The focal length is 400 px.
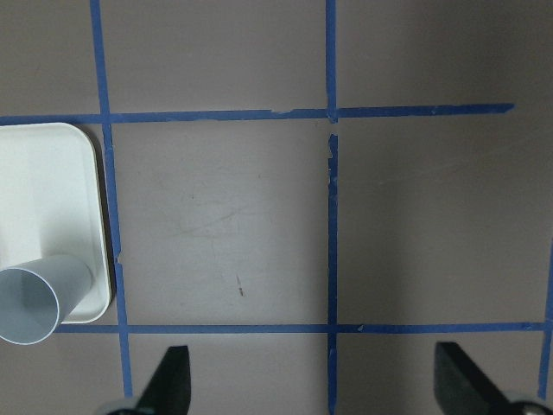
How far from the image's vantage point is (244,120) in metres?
0.42

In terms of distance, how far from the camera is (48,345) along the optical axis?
1.569 ft

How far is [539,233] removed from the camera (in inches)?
17.05

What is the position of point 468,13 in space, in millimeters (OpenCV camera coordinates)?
(180, -188, 391)

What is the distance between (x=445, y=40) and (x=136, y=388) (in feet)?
1.70

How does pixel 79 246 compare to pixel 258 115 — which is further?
pixel 79 246

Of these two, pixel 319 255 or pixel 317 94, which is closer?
pixel 317 94

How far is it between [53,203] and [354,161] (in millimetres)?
329

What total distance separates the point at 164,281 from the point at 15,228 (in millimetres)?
174

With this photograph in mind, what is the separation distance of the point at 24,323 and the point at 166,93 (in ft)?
0.89

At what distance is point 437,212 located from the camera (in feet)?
1.42

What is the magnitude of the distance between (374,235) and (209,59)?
25.2cm

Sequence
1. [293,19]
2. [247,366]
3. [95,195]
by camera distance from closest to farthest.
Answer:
1. [293,19]
2. [95,195]
3. [247,366]

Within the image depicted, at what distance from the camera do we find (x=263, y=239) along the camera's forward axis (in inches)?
17.49

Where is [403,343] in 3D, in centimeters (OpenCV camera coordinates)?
(13.7, 15.7, 46.3)

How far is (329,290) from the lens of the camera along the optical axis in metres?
0.45

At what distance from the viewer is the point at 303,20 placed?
0.40 meters

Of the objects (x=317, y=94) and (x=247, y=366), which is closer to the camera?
(x=317, y=94)

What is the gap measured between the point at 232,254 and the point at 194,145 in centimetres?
12.5

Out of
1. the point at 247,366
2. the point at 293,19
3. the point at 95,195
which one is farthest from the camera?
the point at 247,366

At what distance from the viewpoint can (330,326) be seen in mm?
461

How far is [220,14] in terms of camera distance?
0.40m

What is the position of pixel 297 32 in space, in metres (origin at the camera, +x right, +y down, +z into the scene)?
(0.014, -0.172, 0.400)
